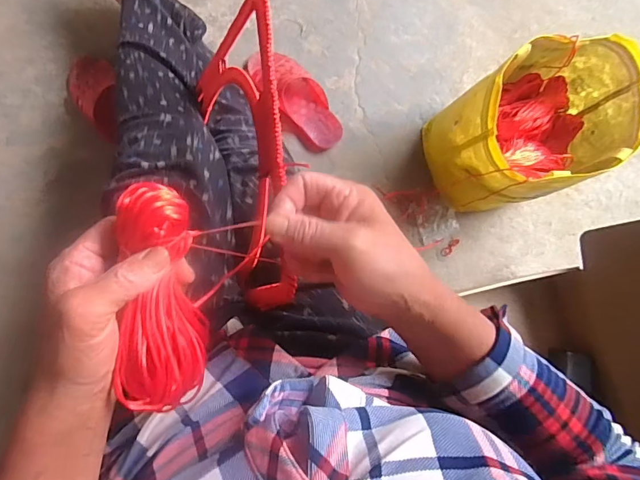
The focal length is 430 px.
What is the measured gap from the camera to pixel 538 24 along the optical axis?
938 millimetres

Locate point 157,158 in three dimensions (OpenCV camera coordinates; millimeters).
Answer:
(-190, -96, 483)

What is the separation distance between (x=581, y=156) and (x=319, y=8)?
56.5 centimetres

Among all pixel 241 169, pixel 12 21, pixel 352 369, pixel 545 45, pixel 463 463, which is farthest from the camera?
pixel 12 21

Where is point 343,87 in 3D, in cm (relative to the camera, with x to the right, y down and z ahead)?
(4.3, -30.4, 85.4)

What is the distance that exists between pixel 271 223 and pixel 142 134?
298 mm

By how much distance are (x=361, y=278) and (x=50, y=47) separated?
0.82 meters

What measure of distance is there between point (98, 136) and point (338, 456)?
0.68 metres

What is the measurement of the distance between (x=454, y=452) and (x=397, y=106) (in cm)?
72.9

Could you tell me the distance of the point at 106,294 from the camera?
239mm

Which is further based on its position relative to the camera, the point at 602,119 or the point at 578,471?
the point at 602,119

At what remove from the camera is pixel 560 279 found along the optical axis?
81.3 cm

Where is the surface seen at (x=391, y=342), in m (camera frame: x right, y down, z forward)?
(0.062, 0.091, 0.390)

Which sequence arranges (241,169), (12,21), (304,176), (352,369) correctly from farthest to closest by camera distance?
(12,21), (241,169), (352,369), (304,176)

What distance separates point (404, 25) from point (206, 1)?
40.4cm

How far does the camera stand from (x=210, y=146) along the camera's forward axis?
54.1 centimetres

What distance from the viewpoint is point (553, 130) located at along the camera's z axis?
77.9cm

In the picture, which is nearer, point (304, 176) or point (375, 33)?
point (304, 176)

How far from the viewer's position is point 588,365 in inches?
30.76

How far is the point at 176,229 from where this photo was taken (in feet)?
0.88

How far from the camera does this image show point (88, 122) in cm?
72.6

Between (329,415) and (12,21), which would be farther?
(12,21)

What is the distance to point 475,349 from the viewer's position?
0.31 m
